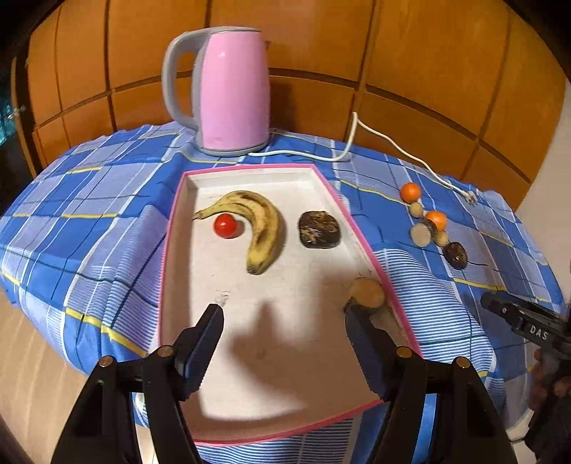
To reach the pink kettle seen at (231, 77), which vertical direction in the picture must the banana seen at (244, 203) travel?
up
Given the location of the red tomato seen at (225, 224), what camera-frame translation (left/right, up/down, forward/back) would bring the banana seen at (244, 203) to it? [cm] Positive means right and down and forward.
-1.6, 2.5, -2.2
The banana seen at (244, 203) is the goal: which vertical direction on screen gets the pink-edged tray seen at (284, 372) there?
up
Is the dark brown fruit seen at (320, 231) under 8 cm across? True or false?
True.
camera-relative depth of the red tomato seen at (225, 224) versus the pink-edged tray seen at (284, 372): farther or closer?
farther
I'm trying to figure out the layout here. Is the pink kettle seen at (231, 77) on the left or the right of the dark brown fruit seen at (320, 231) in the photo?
left
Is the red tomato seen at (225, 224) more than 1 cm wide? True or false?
True.
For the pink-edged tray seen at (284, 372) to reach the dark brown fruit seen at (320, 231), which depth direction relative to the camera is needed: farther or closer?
farther
